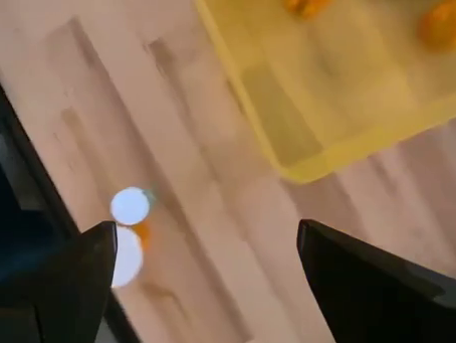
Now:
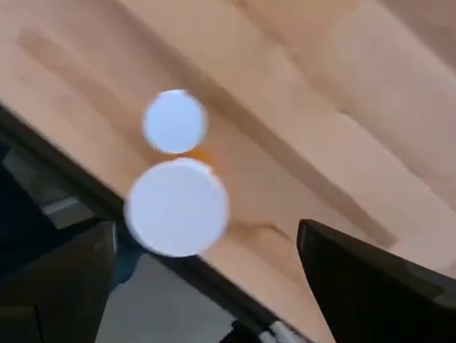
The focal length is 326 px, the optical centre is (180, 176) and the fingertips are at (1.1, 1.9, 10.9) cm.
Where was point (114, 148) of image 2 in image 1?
[92, 205]
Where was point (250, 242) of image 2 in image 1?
[155, 301]
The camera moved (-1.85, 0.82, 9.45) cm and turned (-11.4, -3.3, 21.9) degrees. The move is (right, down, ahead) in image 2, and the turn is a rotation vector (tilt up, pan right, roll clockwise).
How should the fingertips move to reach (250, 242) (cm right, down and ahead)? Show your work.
In image 1: (155, 301)
Lens distortion: small
Corrected for the turn = (155, 301) rotated by (11.4, 3.3, -21.9) degrees = (208, 229)
Parallax in x = 208 − 250 = -42 px
Pixels from centre = 208 − 180 = 28 px
Depth = (focal length × move right − pixels from centre × move ahead) ÷ parallax = (326 × (-1.85) − 28 × 9.45) ÷ (-42) = (-603.1 − 264.6) ÷ (-42) = -867.7 ÷ (-42) = 20.7 cm
Right of the camera = (x − centre x) × depth ÷ focal length = (250 − 180) × 20.7 ÷ 326 = 4.4 cm
Down from the camera = (y − centre y) × depth ÷ focal length = (242 − 176) × 20.7 ÷ 326 = 4.2 cm
From the fingertips = (right, down, depth) − fingertips = (4.4, 4.2, 20.7) − (1.1, 1.9, 10.9) = (3.3, 2.3, 9.8) cm
Would the fingertips close on that exact spot? no
